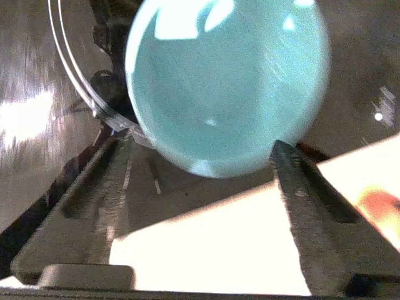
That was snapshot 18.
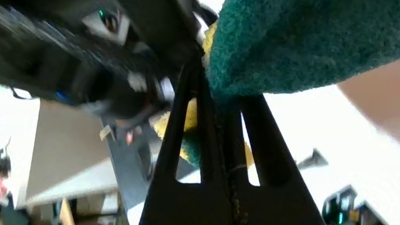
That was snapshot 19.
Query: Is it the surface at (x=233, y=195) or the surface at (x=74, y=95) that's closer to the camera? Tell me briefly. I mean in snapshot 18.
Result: Going with the surface at (x=74, y=95).
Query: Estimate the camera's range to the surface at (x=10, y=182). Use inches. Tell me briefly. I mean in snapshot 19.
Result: Somewhere near 64.7 inches.
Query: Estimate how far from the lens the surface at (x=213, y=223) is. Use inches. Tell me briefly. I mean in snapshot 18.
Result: It's 11.7 inches away.
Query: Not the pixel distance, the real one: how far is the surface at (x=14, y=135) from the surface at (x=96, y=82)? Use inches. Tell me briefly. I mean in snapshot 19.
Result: Around 52.2 inches.
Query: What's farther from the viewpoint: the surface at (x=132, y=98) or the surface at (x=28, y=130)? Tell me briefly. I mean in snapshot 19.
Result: My answer is the surface at (x=28, y=130).
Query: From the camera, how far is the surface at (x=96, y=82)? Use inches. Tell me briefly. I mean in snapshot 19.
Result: Its depth is about 17.8 inches.
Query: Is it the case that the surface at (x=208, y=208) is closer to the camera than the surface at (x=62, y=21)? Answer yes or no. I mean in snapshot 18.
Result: No.
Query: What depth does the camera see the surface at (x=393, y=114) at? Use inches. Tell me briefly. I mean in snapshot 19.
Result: 10.5 inches from the camera.
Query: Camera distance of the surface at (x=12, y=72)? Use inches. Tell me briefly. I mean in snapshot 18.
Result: Looks like 7.2 inches.
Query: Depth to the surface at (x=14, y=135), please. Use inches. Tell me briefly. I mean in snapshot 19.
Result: It's roughly 62.6 inches from the lens.
